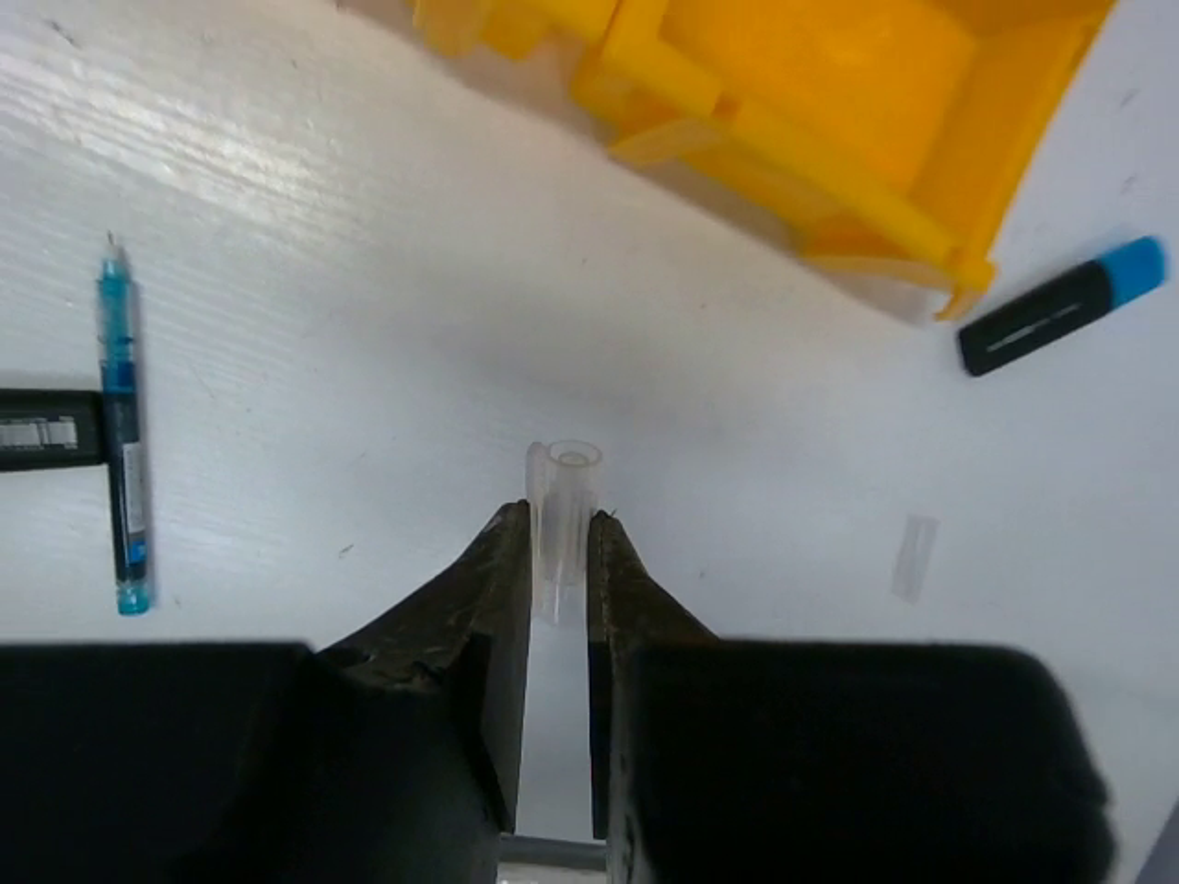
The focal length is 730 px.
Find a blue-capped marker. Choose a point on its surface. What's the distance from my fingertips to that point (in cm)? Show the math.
Where the fingertips would meet: at (560, 529), depth: about 14.9 cm
Blue-capped marker: at (1098, 286), depth: about 31.9 cm
Forward = object depth - fingertip depth = 31.9 - 14.9 = 17.0 cm
Right of the fingertips: about 23.3 cm
Down from the fingertips: about -8.9 cm
Straight-line distance = sqrt(forward^2 + right^2 + down^2) = sqrt(17.0^2 + 23.3^2 + (-8.9)^2) = 30.2 cm
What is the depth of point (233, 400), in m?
0.239
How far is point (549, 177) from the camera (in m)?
0.253
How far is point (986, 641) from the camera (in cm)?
37.3
